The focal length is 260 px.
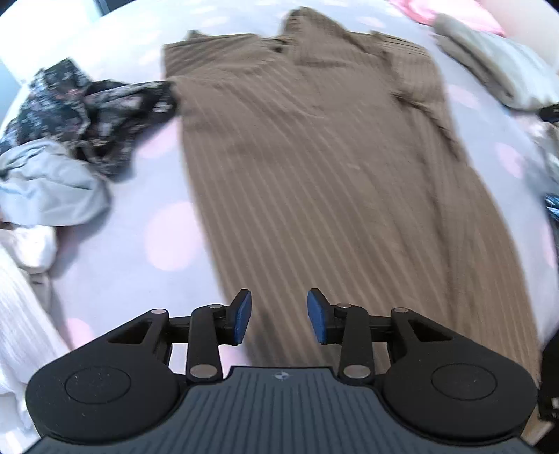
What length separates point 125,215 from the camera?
0.853 ft

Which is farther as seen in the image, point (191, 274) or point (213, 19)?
point (213, 19)

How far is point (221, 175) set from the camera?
25.2cm

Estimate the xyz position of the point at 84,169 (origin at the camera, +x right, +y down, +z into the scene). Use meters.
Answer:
(-0.230, -0.074, 0.235)

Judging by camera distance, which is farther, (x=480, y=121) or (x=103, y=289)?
(x=480, y=121)

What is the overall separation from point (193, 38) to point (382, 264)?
0.400 m

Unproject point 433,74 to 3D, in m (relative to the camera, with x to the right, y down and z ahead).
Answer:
(0.251, -0.261, 0.320)

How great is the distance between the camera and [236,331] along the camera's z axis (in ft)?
0.313

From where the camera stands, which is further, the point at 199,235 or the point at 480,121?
the point at 480,121

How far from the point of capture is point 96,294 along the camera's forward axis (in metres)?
0.227

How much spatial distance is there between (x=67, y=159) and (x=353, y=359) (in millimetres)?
347

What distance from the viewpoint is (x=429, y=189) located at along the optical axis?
24.8 cm

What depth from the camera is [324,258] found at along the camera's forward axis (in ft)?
0.734

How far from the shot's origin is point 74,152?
0.798ft

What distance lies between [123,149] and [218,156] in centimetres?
13.7

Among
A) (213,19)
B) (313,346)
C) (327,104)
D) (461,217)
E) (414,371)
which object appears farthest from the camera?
(213,19)

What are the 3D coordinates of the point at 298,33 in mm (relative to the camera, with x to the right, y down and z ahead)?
(28, -321, 332)

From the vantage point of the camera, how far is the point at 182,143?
0.263m

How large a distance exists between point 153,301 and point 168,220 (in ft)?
0.281

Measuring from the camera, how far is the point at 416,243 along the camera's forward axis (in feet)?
0.746

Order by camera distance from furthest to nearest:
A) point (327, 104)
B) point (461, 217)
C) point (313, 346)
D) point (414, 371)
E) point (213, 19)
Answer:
point (213, 19) > point (327, 104) > point (461, 217) > point (313, 346) > point (414, 371)

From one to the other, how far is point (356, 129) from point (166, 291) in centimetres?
26.7

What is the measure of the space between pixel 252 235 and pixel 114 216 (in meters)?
0.173
